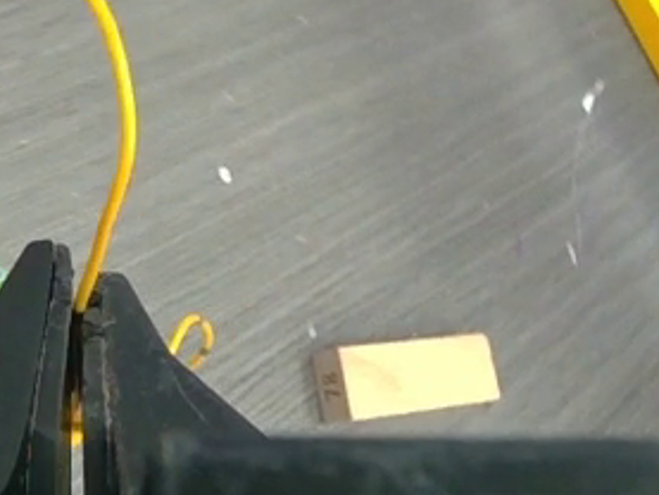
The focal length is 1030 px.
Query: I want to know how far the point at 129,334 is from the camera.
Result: 106 millimetres.
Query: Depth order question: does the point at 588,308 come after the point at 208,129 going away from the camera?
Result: Yep.
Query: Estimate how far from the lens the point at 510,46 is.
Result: 491 millimetres.
